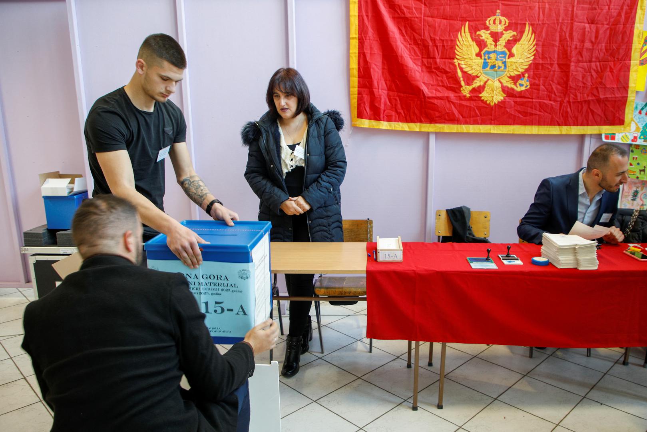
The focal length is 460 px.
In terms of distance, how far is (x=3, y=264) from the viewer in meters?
3.91

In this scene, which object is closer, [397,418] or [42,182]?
[397,418]

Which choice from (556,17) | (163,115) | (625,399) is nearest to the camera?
(163,115)

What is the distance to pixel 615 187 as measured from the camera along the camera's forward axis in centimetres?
251

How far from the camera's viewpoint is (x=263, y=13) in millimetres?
3324

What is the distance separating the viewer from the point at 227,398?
128 centimetres

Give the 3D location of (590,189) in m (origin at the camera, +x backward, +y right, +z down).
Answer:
(-2.63, 1.51, -0.15)

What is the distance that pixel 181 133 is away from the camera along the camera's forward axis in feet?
7.01

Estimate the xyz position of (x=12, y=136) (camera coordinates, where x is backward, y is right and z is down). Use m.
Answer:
(-3.70, -2.48, -0.63)

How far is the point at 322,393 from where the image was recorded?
246 centimetres

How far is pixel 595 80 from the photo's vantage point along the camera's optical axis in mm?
3240

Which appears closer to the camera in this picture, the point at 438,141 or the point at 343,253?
the point at 343,253

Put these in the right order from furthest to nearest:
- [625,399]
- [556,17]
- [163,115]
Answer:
[556,17] > [625,399] > [163,115]

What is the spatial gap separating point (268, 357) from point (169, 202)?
1.53 metres

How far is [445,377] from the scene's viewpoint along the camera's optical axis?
8.50 ft

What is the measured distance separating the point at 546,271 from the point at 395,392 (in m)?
0.99

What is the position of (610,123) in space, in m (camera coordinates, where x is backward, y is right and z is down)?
(-3.29, 2.03, -0.66)

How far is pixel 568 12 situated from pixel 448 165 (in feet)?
4.26

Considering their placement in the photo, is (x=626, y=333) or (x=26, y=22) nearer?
(x=626, y=333)

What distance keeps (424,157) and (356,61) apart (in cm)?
87

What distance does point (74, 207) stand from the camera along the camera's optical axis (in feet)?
11.4

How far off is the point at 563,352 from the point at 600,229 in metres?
0.87

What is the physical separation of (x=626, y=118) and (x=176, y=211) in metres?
3.40
